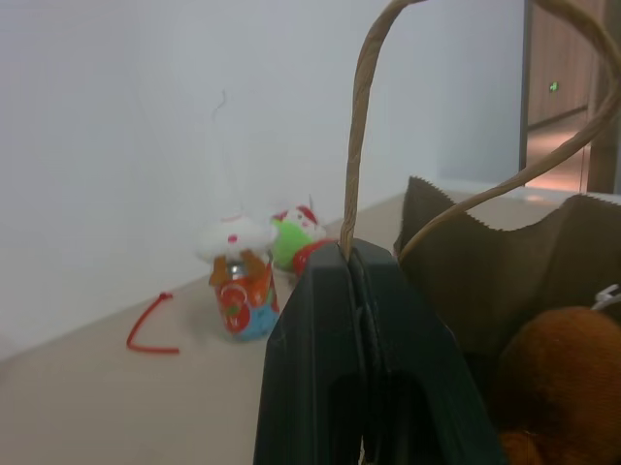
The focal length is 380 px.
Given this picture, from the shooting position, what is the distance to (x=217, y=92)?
1.897 feet

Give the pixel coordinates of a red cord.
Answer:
(132,333)

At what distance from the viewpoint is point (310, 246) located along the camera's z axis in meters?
0.52

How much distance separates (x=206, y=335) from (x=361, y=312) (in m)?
0.41

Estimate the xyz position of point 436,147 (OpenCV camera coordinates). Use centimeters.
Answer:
(28.7, -20.0, 88.1)

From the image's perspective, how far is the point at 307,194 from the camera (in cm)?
69.4

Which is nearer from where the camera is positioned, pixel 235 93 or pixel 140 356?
pixel 140 356

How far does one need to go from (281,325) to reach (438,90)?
90.5 centimetres

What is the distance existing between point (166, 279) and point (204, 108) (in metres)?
0.26

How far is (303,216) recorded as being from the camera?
1.945ft

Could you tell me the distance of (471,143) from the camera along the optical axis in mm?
959

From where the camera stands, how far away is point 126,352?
0.44m

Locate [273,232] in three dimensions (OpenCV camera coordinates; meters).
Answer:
(-0.039, -0.004, 0.413)

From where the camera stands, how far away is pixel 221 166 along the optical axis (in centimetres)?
59.6

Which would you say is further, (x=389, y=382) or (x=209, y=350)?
(x=209, y=350)

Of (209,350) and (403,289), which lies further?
(209,350)

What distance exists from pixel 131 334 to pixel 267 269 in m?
0.21

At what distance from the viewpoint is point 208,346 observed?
428mm
